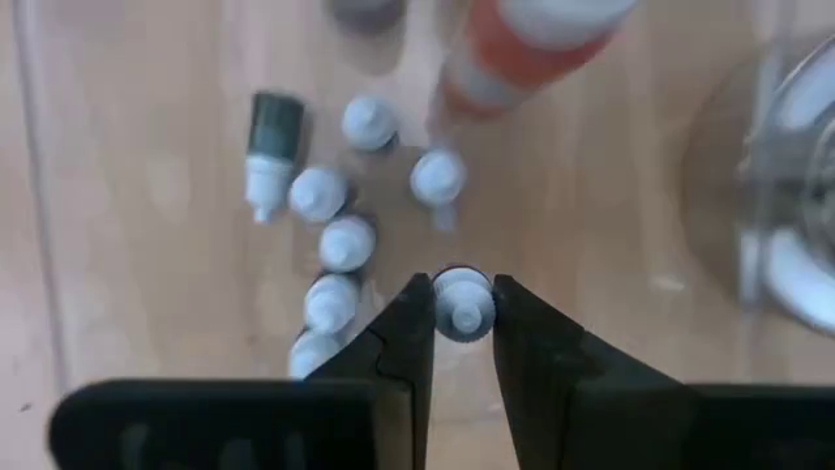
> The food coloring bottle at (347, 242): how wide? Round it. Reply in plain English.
Looks like 2cm.
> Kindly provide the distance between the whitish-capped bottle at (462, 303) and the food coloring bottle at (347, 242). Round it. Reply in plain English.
Best guess: 6cm.
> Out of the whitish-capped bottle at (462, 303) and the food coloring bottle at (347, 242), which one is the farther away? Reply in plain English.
The food coloring bottle is the farther one.
